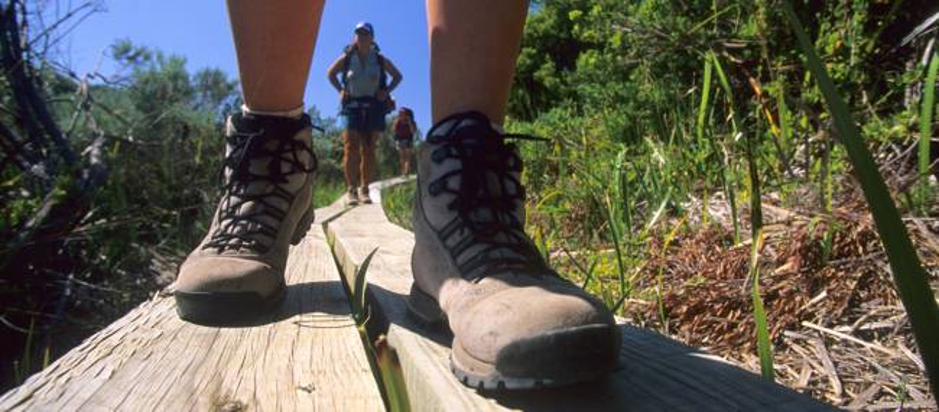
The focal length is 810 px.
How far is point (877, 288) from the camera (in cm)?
86.2
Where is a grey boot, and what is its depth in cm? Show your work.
Location: (496, 271)
Edges: (432, 129), (554, 383)
Size in the image = √((554 − 432)² + (383 − 129)²) = 282 px
Physical size ≈ 22.8 cm
Depth = focal length × physical size ÷ size in the image = 810 × 22.8 ÷ 282 = 65.5 cm
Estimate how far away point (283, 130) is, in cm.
90.1
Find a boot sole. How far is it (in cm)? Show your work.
Location: (519, 359)
Edges: (409, 311), (617, 366)
Size in the image = √((617 − 409)² + (366 − 311)²) = 215 px
Physical size ≈ 14.1 cm
Depth = focal length × physical size ÷ size in the image = 810 × 14.1 ÷ 215 = 53.1 cm
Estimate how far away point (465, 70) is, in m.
0.716
